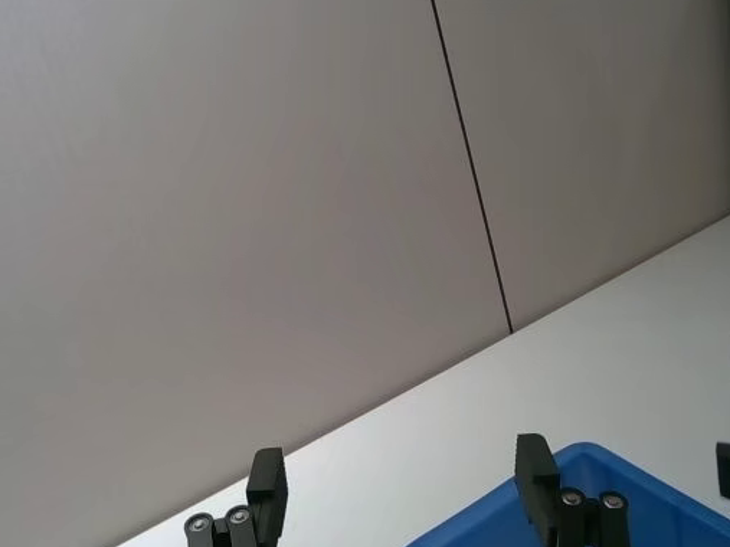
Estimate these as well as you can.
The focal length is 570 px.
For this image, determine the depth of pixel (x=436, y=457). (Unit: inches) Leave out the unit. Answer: 18.8
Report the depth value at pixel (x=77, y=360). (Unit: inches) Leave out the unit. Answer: 17.2
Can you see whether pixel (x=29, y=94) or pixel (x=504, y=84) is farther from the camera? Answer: pixel (x=504, y=84)
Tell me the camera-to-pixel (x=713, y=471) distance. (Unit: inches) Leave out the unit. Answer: 15.0
